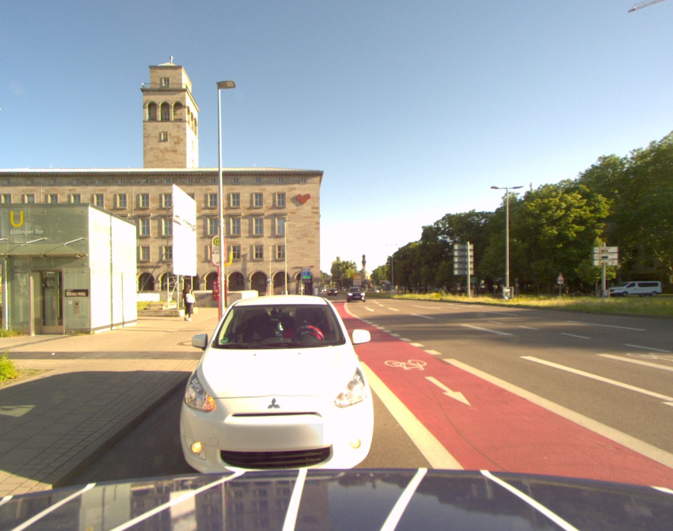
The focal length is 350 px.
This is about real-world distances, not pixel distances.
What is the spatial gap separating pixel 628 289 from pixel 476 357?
5170 cm

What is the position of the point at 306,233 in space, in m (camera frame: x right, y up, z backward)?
(-5.25, 4.91, -56.32)

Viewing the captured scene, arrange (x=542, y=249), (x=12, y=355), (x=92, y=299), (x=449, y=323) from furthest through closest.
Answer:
(x=542, y=249)
(x=449, y=323)
(x=92, y=299)
(x=12, y=355)

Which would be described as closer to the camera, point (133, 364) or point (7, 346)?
point (133, 364)

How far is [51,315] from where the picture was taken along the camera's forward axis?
11394 mm

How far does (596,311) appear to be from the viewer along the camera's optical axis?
668 inches

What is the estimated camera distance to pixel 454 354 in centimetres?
862

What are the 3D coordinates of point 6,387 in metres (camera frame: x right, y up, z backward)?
(-5.42, -1.99, -5.15)

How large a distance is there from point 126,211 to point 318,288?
32.5 metres

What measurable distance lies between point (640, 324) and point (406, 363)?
10.9 m

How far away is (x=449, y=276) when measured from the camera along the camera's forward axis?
7543 cm

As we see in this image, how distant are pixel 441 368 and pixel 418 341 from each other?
3.45 meters

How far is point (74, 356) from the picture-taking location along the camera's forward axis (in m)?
7.69

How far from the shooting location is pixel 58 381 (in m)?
5.67

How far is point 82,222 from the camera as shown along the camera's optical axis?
1068 centimetres

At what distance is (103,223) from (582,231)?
2582 inches

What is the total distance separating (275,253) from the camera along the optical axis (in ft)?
182

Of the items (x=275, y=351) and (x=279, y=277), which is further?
(x=279, y=277)

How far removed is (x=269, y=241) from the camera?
5559 centimetres

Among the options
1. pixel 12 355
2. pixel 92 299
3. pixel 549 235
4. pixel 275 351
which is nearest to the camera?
pixel 275 351

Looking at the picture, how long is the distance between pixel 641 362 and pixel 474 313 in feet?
40.8

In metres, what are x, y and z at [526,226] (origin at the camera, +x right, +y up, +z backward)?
(29.06, 5.94, -58.89)

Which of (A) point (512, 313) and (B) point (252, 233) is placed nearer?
(A) point (512, 313)
